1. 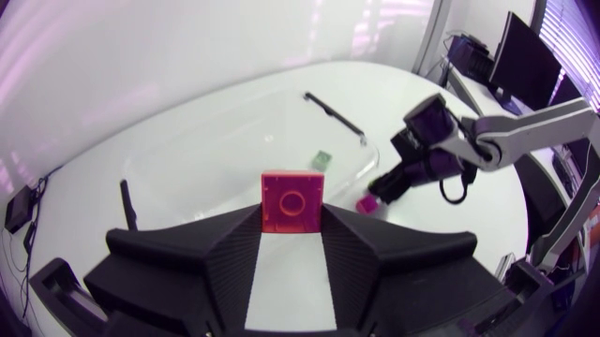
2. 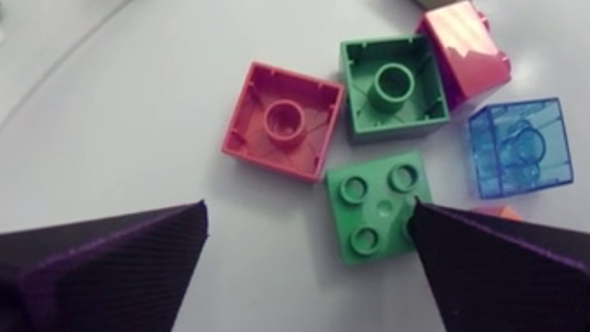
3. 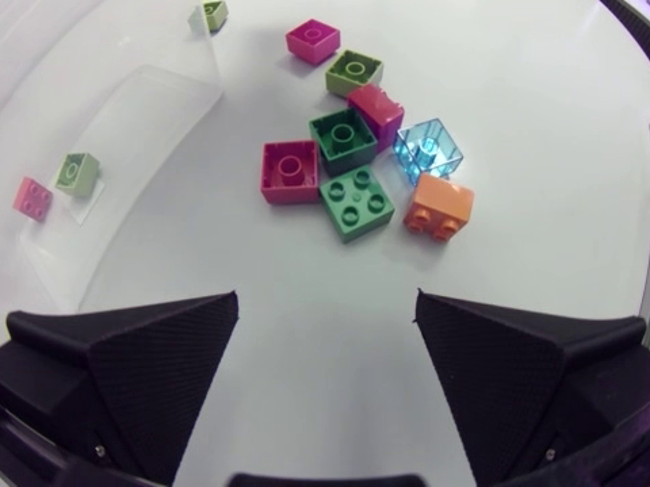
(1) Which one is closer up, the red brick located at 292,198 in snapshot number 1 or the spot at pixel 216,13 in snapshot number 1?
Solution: The red brick located at 292,198 in snapshot number 1.
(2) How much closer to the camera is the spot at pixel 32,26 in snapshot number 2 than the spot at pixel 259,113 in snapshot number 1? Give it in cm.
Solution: 15.6 centimeters.
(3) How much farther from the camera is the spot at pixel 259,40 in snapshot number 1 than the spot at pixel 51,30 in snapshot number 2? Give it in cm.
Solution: 42.6 centimeters.
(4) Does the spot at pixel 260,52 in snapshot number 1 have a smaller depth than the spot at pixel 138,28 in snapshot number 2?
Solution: No.
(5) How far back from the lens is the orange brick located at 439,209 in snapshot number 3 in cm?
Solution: 14.9 centimeters.
